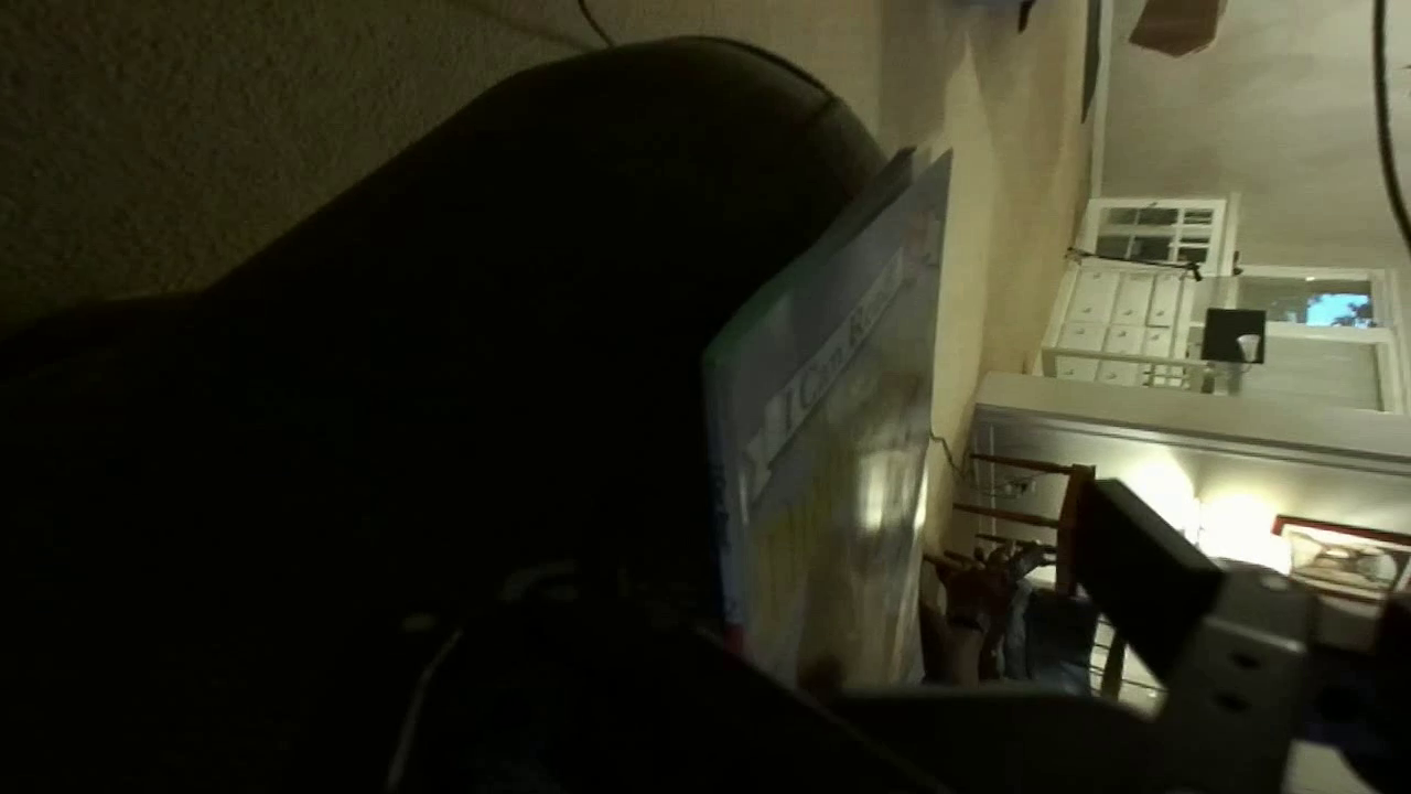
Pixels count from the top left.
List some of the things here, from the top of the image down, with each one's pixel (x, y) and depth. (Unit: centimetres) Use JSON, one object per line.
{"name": "white drawer dresser", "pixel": [1120, 309], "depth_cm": 466.8}
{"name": "framed picture", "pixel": [1348, 561], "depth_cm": 310.5}

